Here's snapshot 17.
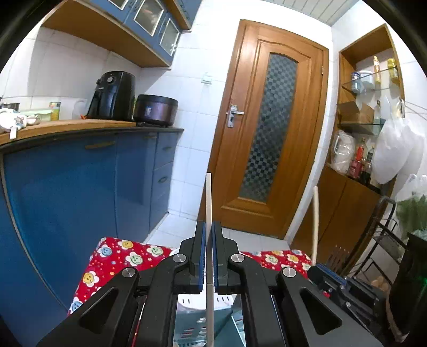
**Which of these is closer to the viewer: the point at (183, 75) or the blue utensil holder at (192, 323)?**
the blue utensil holder at (192, 323)

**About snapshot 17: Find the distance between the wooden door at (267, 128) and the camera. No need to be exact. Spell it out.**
one hundred twenty centimetres

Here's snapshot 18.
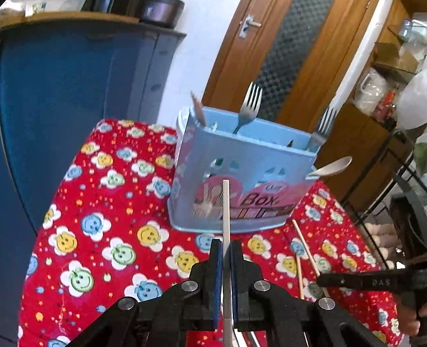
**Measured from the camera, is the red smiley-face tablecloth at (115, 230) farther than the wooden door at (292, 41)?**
no

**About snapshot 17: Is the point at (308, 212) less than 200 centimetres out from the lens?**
yes

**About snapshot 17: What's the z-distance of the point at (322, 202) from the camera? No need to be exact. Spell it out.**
one hundred one centimetres

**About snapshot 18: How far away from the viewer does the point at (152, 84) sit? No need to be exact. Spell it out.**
one hundred fifteen centimetres

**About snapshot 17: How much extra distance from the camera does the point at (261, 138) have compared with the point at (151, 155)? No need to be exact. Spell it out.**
thirty-one centimetres

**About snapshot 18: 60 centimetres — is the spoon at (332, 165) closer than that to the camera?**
yes

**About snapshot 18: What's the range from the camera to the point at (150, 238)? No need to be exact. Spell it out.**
twenty-three centimetres

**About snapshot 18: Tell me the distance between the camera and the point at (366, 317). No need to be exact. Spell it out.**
nineteen centimetres

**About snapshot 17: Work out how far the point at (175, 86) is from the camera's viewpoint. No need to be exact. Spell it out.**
one hundred twenty centimetres

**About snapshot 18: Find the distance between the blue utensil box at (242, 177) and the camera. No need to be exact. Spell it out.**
twenty-two centimetres

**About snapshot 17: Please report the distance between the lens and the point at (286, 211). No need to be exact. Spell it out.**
one hundred thirty-seven centimetres

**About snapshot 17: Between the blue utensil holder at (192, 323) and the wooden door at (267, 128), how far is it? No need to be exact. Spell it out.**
one hundred thirty-one centimetres

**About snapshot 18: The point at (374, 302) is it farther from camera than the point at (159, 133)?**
no

